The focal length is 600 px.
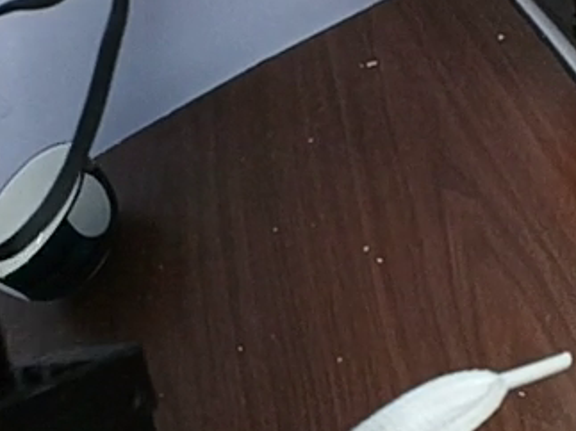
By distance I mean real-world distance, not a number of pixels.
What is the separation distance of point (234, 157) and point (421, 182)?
0.14 meters

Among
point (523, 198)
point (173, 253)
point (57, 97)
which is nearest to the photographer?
point (523, 198)

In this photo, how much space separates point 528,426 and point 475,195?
12.4 centimetres

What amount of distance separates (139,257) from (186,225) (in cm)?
4.0

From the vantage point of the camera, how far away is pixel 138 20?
49.3cm

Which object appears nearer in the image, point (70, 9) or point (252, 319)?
point (252, 319)

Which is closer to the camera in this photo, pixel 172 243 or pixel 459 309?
pixel 459 309

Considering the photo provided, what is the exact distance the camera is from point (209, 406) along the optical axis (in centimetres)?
30.5

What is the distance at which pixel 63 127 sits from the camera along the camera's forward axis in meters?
0.57

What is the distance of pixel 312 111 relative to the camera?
15.75 inches

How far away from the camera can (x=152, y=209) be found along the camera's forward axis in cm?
42.6

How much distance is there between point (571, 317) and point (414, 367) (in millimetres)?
74

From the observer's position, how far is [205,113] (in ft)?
1.51

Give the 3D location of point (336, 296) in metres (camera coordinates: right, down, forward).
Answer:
(0.025, 0.042, 0.306)

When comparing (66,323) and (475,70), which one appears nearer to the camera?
(475,70)

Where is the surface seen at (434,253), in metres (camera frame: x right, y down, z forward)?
(0.072, 0.019, 0.291)

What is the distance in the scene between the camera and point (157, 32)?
0.50m

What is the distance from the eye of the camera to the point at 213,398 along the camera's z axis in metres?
0.31

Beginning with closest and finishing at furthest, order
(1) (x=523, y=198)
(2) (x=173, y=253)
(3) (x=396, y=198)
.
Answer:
(1) (x=523, y=198) < (3) (x=396, y=198) < (2) (x=173, y=253)

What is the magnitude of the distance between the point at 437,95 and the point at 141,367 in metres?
0.29

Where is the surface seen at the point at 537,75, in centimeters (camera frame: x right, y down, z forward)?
(14.4, -8.1, 32.0)

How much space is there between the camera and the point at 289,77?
434 millimetres

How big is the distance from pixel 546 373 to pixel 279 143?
0.765 ft
